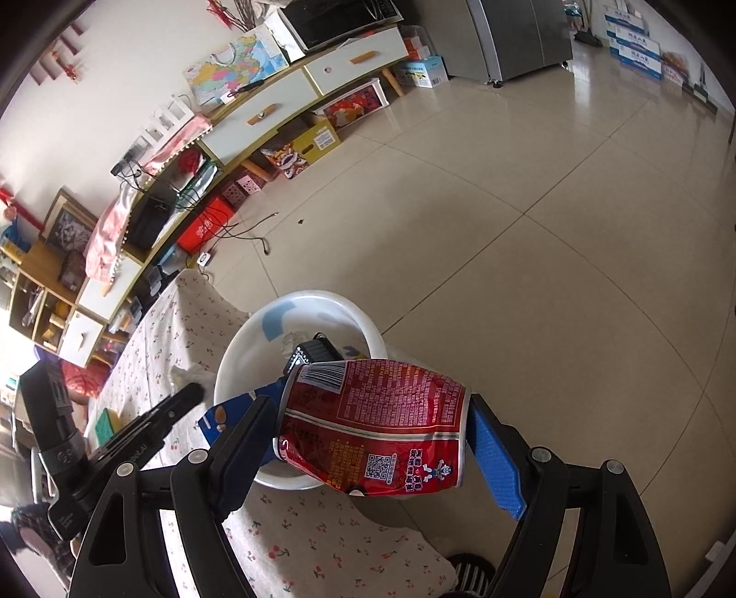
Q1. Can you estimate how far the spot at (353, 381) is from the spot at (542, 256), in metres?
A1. Approximately 0.557 m.

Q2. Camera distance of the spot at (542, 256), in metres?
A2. The camera is 0.500 m from the spot at (542, 256).

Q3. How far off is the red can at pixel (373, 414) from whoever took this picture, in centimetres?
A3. 10.3 cm or so.

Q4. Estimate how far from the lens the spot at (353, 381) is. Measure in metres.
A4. Approximately 0.110 m.

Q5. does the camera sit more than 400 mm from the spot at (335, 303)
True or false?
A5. false

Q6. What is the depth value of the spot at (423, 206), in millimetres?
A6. It's about 672 mm away.

